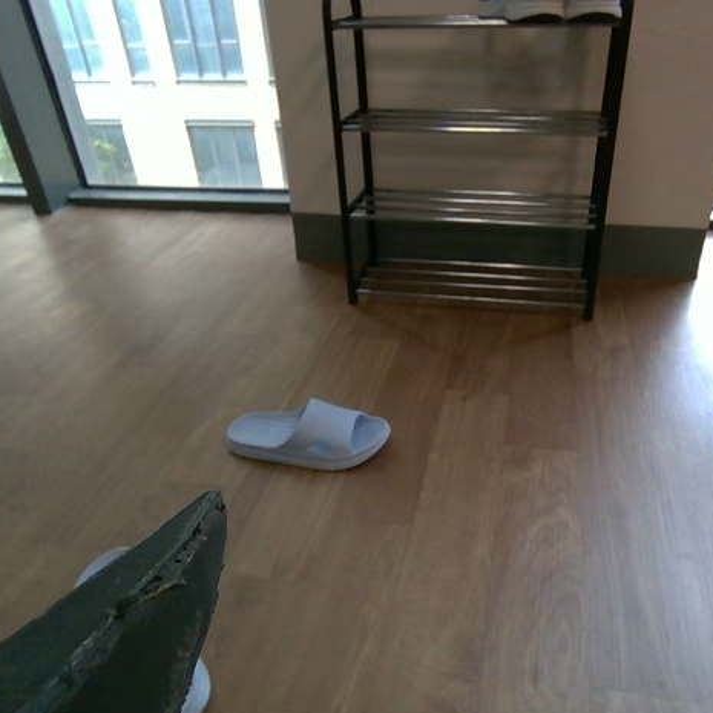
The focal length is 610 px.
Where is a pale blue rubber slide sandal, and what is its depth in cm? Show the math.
Pixel: (322, 436)
Edge pixels: (302, 467), (314, 399)
Apparent size = sqrt((314 - 302)^2 + (467 - 399)^2) = 69 px
Actual size ≈ 9.7 cm
Depth = focal length * actual size / apparent size = 610 * 9.7 / 69 = 85.8 cm
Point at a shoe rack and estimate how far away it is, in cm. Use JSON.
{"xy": [519, 287], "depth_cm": 135.0}
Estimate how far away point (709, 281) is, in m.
1.394
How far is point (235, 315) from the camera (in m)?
1.258
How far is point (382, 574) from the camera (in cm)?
71.8
